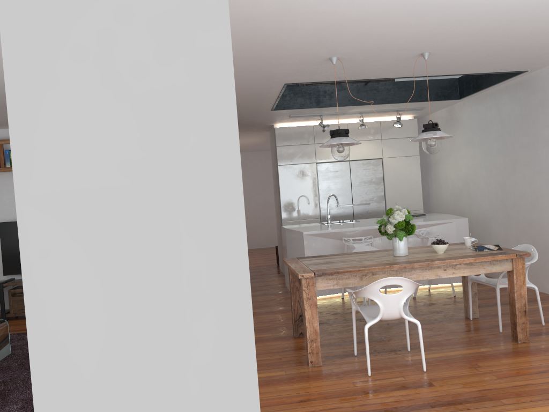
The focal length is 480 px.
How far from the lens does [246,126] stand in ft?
25.5

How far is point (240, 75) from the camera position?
4.52 metres

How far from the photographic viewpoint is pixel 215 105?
172 centimetres

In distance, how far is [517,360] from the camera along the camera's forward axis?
3.51 m

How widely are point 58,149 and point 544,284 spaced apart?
5.49 metres

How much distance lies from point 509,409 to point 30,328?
8.55 ft

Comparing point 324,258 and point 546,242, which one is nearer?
point 324,258

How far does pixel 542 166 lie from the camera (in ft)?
17.4

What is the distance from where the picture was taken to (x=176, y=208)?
171 cm

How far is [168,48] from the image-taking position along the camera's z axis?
170cm

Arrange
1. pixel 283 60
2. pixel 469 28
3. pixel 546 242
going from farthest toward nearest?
pixel 546 242 > pixel 283 60 > pixel 469 28

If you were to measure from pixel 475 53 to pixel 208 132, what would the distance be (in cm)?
355

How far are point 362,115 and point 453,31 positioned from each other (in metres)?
3.92

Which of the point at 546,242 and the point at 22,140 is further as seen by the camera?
the point at 546,242

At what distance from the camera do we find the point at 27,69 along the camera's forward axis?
165 centimetres

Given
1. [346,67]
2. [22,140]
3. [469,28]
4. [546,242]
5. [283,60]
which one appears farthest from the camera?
[546,242]

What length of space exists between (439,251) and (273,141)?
4408mm

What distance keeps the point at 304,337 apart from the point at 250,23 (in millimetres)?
2801

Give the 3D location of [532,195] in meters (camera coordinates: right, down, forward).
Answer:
(2.99, -0.13, 5.52)

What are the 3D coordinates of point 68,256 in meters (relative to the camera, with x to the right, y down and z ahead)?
(-0.72, 0.18, 1.67)

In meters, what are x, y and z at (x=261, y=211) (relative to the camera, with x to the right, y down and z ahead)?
(-0.33, 0.15, 12.32)

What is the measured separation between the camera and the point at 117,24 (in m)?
1.68

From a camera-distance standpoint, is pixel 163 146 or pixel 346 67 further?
pixel 346 67
